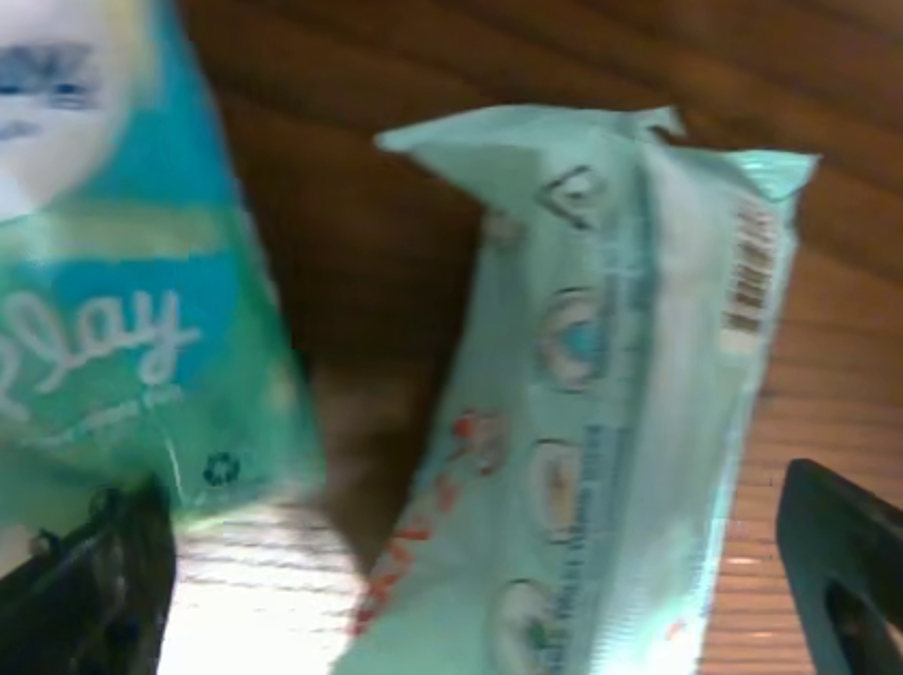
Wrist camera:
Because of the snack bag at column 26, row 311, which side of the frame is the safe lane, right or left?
right

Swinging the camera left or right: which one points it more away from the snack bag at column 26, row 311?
right

